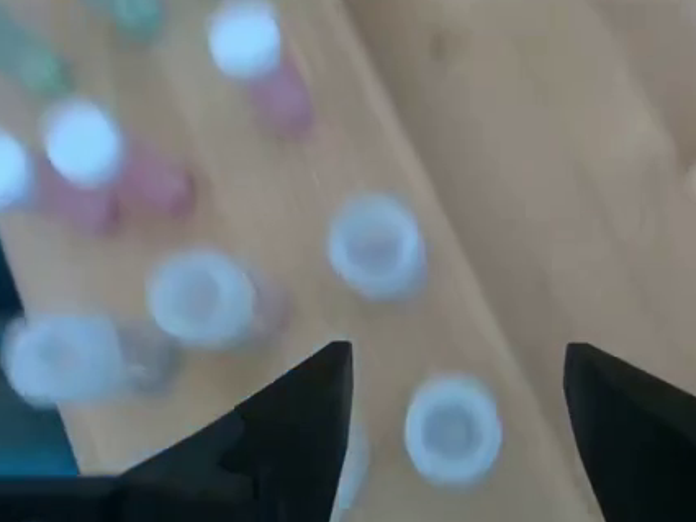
Give me the direct distance from the spot at pixel x=45, y=54 to the spot at pixel x=318, y=141. Answer in cm.
Answer:
About 13.7 centimeters apart.
If you stretched a string from the spot at pixel x=325, y=175 straight to the spot at pixel x=74, y=166, how long would it be in cm?
Answer:
Roughly 10.0 centimeters.
How far do you reckon the spot at pixel x=267, y=18 is from the spot at pixel x=621, y=59 in cm?
Answer:
~19.7 centimeters
Work out how far the spot at pixel x=515, y=74 is from the camera's viewpoint. Answer in cm.
Answer:
Looks like 28.8 centimeters.
How far back from the lens is the spot at pixel x=45, y=54 in cm?
Answer:
Around 27.3 centimeters.
From the camera's viewpoint, is the spot at pixel x=621, y=59 closer in than the spot at pixel x=267, y=18? True or false?
Answer:
false
I'd like the distance from the camera to the spot at pixel x=318, y=141. Answer in cm.
Answer:
Its depth is about 25.5 centimeters.
